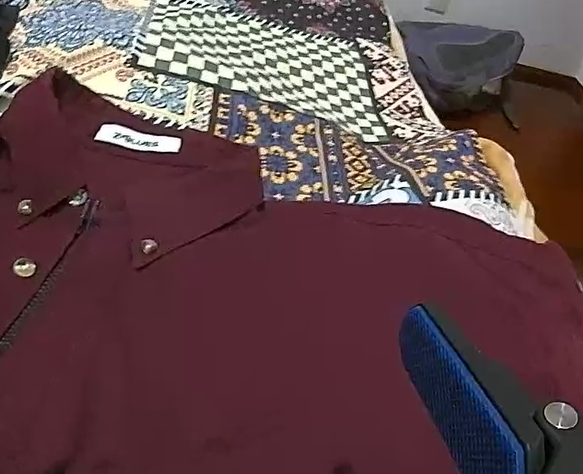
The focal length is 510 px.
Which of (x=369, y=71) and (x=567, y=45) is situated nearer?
(x=369, y=71)

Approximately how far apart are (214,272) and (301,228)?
0.070 meters

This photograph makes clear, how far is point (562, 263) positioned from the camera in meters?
0.320

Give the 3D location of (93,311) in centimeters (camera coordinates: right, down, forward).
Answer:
(-10.7, 4.3, 26.1)

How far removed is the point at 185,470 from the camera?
18.8 cm

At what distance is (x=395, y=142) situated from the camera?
1.688 feet

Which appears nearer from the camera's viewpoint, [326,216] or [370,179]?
[326,216]

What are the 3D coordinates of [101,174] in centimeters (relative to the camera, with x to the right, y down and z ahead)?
(-13.0, -4.2, 32.9)

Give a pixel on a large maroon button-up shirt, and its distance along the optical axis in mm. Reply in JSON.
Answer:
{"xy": [241, 362], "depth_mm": 242}

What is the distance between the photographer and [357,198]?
40.4cm

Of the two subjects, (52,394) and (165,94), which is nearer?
(52,394)

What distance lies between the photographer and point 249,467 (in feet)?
0.627

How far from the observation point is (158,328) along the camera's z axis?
25.7cm

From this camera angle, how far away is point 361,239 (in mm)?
323

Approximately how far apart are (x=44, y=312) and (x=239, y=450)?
5.25 inches

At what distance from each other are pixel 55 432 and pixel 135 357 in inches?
2.28

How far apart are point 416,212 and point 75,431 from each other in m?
0.256

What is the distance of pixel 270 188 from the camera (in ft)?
1.324

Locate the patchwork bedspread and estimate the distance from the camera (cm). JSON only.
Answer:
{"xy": [249, 34], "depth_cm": 56.1}
